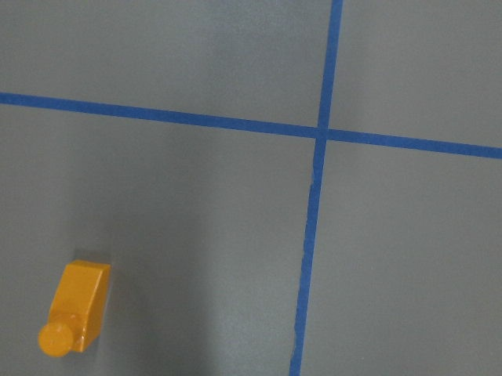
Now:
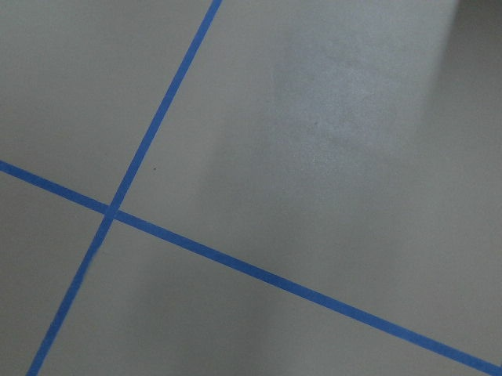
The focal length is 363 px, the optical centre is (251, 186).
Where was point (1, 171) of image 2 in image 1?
out of view
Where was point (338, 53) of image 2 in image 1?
out of view
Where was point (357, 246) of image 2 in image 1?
[148, 45]
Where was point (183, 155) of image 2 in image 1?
out of view
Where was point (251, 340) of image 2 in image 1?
[62, 172]
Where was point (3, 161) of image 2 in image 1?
out of view
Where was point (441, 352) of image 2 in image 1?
[258, 130]
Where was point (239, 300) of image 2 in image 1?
[39, 136]
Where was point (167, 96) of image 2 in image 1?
out of view
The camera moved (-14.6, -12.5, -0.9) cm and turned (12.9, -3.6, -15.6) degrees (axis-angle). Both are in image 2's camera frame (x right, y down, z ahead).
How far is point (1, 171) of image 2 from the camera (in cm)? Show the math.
Same point in image 1: out of view, so can't triangulate
Depth: about 37.3 cm
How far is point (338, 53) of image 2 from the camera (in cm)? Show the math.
Same point in image 1: out of view, so can't triangulate
Depth: about 39.5 cm
